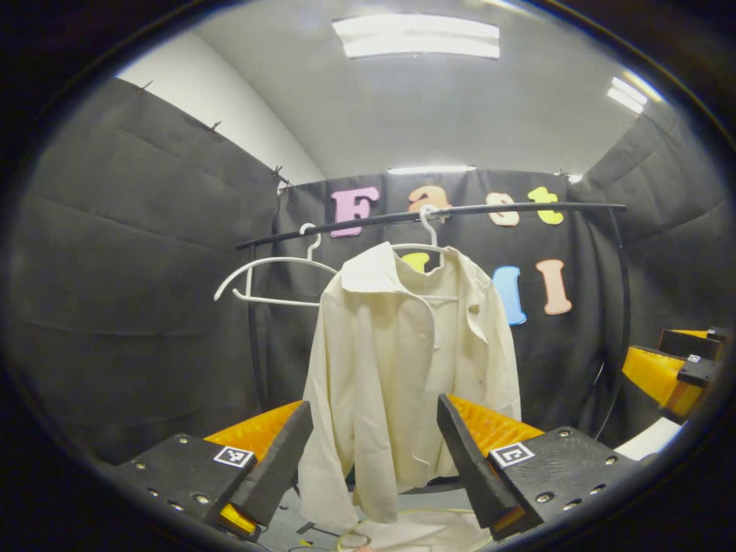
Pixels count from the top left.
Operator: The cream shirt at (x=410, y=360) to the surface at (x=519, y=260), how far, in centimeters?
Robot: Looks like 93.4 centimeters.
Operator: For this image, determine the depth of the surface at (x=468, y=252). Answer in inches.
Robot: The camera is 44.1 inches from the surface at (x=468, y=252).
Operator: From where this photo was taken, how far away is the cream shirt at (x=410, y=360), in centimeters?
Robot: I'd say 37.2 centimeters.
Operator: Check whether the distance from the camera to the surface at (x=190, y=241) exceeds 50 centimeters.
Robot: Yes.
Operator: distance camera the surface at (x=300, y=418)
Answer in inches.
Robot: Its depth is about 5.0 inches.
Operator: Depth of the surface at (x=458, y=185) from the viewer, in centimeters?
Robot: I'd say 129.6 centimeters.
